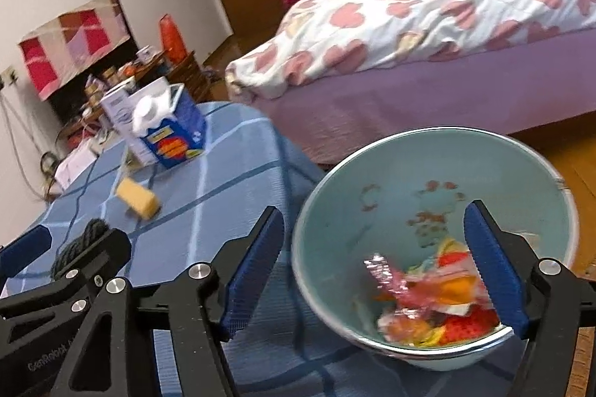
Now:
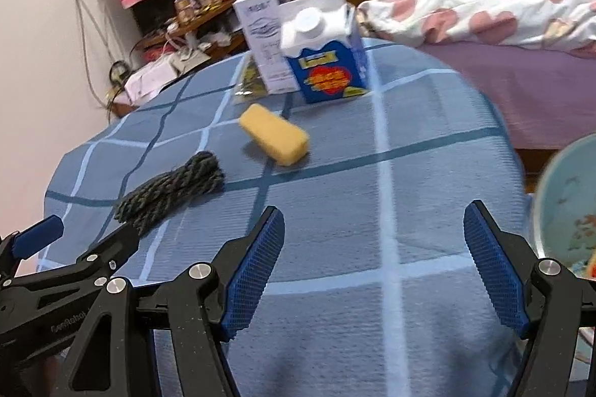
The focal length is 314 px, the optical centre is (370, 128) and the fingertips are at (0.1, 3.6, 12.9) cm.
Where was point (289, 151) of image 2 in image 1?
[142, 209]
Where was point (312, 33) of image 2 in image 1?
[149, 115]
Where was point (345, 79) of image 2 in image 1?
[184, 145]
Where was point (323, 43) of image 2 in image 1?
[158, 122]
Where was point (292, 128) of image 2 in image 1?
[145, 191]
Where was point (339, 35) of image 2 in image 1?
[166, 113]
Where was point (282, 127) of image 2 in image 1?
[139, 192]
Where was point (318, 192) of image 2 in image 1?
[162, 235]
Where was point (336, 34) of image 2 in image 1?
[164, 113]
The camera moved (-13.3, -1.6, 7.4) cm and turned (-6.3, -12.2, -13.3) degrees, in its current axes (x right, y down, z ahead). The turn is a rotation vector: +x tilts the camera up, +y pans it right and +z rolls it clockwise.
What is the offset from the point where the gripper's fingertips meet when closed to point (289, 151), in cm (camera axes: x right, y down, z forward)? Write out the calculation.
Match in image 1: (142, 209)
Lens distortion: too large to triangulate
Depth: about 25.2 cm
Right of the camera: about -6.7 cm
Down from the camera: about 1.9 cm
From the fingertips = (right, down, depth) - fingertips = (-6.7, 1.9, 25.2) - (0.1, 3.6, 12.9) = (-6.8, -1.7, 12.3) cm
Is that point where the fingertips would close? no
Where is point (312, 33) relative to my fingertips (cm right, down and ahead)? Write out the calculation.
Match in image 1: (149, 115)
Lens distortion: too large to triangulate
Depth: about 28.7 cm
Right of the camera: about -5.5 cm
Down from the camera: about -9.1 cm
From the fingertips = (right, down, depth) - fingertips = (-5.5, -9.1, 28.7) - (0.1, 3.6, 12.9) = (-5.6, -12.7, 15.8) cm
Is that point where the fingertips would close? no
